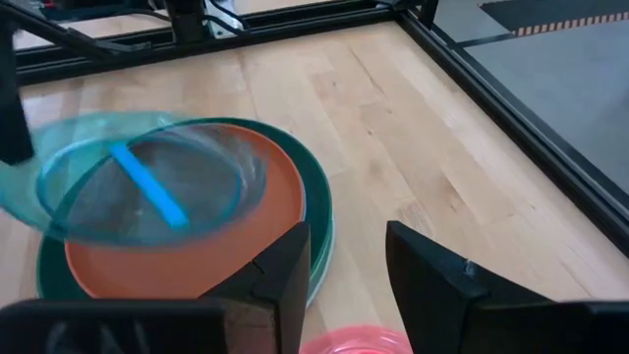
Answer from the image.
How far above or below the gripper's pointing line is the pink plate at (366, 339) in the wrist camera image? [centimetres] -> Down: 16.4 centimeters
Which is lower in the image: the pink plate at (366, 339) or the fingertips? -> The pink plate at (366, 339)
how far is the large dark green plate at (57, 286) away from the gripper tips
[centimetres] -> About 25.7 centimeters
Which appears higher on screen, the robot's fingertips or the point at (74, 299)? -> The robot's fingertips
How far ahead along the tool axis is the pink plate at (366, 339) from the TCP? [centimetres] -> About 10.6 centimeters
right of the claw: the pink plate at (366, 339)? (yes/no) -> Yes
